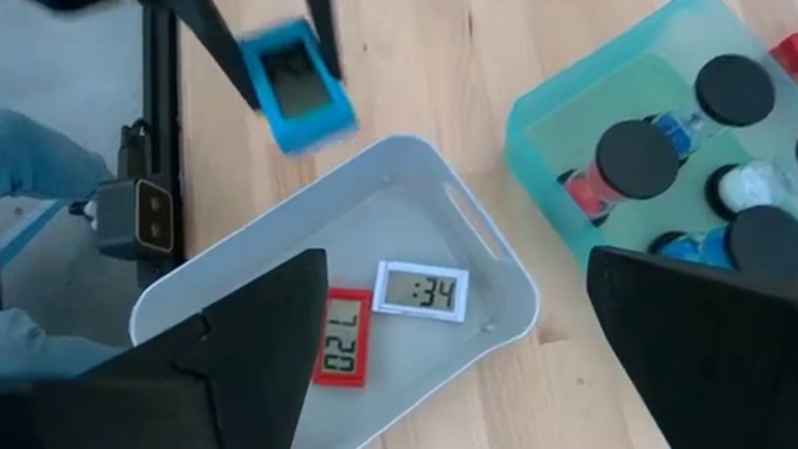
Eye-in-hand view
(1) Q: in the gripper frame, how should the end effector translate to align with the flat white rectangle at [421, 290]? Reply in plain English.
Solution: 0.8 cm to the left and 13.2 cm down in the gripper frame.
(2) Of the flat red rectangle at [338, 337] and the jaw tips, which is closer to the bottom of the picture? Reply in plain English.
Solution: The flat red rectangle at [338, 337] is closer to the bottom edge than the jaw tips.
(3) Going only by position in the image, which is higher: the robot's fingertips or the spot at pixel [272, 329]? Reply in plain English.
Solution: The robot's fingertips are higher in the image.
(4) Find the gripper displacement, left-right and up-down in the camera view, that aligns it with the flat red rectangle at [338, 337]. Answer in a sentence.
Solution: Move 6.3 cm to the left and 15.5 cm down to align with the flat red rectangle at [338, 337].
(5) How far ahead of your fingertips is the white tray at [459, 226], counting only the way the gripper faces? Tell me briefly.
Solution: The white tray at [459, 226]: 21.2 cm.
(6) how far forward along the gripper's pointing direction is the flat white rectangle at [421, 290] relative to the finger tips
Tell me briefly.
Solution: 20.1 cm forward.
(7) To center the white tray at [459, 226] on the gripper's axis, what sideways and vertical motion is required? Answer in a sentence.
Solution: The in-plane displacement from the gripper axis to the white tray at [459, 226] amounts to 1.7 cm to the right and 8.9 cm down.
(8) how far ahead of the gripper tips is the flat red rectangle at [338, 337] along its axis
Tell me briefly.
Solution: 18.1 cm forward.
